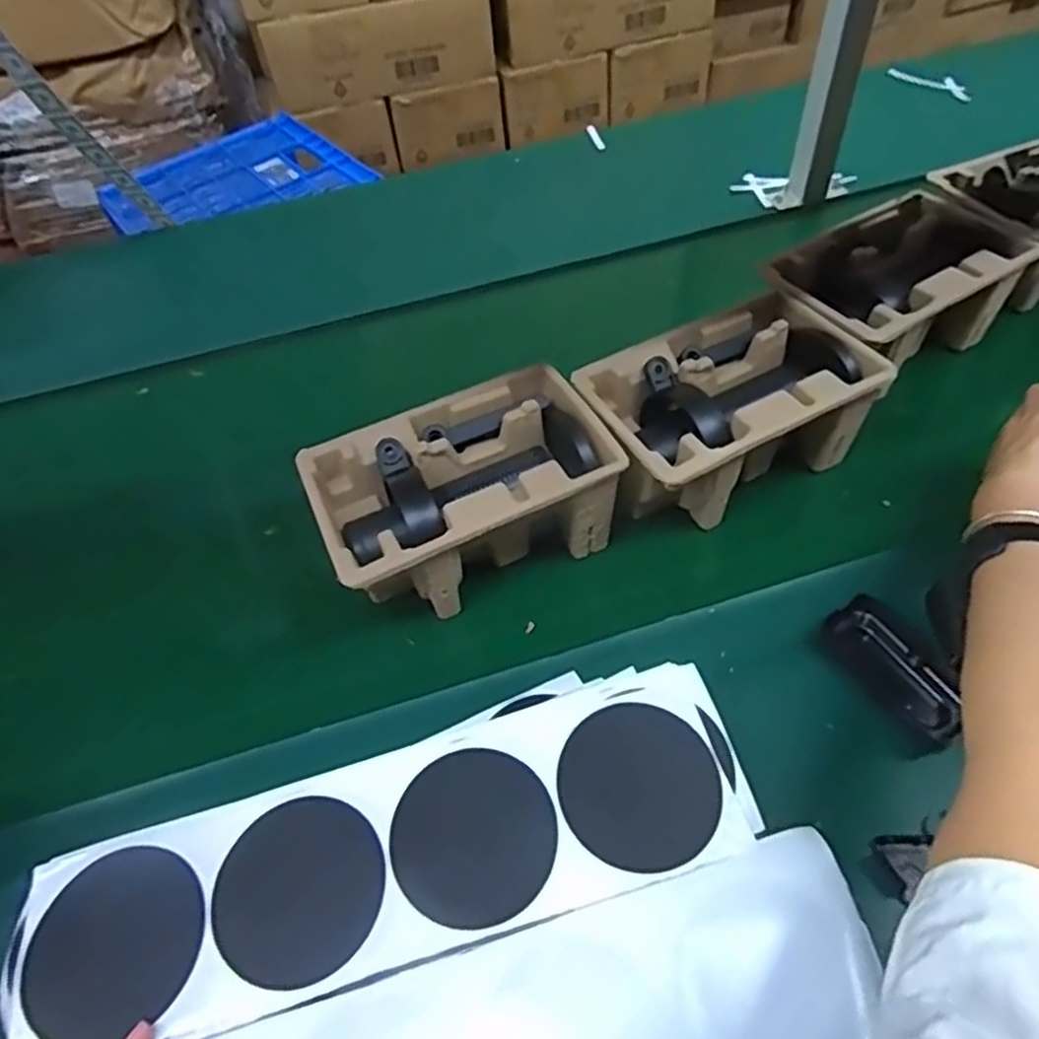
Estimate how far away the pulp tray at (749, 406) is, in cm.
60.5
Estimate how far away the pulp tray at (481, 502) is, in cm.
57.0
